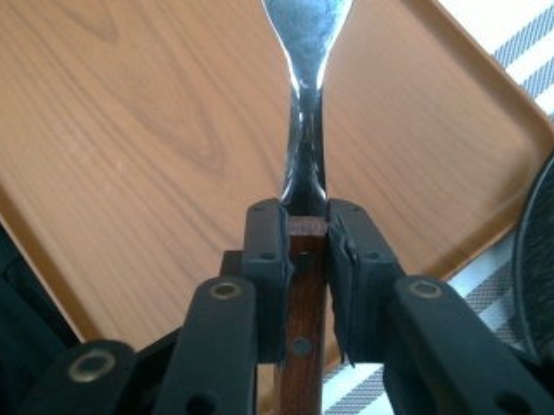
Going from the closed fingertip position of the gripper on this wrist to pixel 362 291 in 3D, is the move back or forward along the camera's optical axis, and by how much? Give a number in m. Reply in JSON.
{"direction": "back", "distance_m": 0.036}

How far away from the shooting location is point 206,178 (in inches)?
8.66

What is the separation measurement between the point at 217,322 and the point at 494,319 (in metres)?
0.190

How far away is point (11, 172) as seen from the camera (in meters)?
0.232

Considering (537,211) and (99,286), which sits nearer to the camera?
(537,211)

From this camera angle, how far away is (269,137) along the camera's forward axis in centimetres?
21.8

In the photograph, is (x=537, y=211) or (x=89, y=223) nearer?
(x=537, y=211)

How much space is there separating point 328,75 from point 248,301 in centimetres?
18.0

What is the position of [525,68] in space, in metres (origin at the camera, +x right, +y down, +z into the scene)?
(0.136, -0.077, 0.207)

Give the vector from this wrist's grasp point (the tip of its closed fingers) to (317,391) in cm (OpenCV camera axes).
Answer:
(0.4, 4.2, -1.5)

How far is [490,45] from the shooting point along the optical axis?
8.27 inches

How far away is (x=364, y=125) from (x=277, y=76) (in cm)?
5.8

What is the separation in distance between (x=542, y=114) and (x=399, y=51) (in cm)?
8.1

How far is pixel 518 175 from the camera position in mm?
200

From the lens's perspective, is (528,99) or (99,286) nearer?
(528,99)

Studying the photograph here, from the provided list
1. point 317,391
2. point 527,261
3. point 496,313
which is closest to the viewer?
point 317,391

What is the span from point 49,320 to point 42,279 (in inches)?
2.64

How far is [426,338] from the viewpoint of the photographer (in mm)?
58

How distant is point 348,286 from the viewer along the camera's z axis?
0.079 m

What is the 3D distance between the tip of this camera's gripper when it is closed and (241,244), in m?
0.107

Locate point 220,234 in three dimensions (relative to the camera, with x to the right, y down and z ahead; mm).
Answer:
(-32, 15, 216)

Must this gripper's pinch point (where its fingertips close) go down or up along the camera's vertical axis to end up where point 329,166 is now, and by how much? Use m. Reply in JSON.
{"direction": "up", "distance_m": 0.029}

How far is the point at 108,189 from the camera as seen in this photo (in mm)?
225

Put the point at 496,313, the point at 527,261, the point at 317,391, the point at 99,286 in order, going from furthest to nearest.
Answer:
the point at 99,286
the point at 496,313
the point at 527,261
the point at 317,391

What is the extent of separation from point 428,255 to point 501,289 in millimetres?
42

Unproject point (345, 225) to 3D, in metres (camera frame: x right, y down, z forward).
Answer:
(0.016, 0.004, 0.091)

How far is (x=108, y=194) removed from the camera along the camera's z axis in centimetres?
22.5
